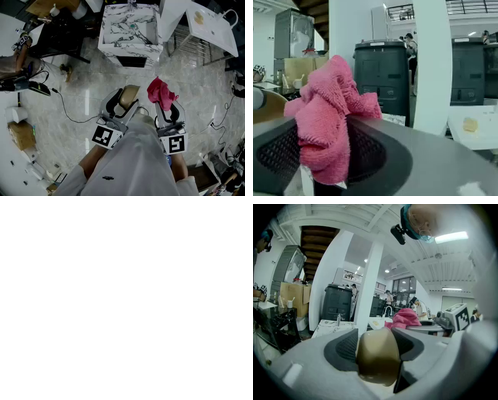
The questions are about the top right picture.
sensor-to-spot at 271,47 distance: 2.41m
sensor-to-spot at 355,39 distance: 1.58m
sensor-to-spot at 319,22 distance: 2.26m
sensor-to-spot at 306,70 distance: 1.12m
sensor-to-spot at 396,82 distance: 1.24m
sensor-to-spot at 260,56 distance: 2.19m
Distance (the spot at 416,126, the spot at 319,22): 2.77m
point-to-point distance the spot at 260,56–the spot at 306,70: 2.57m
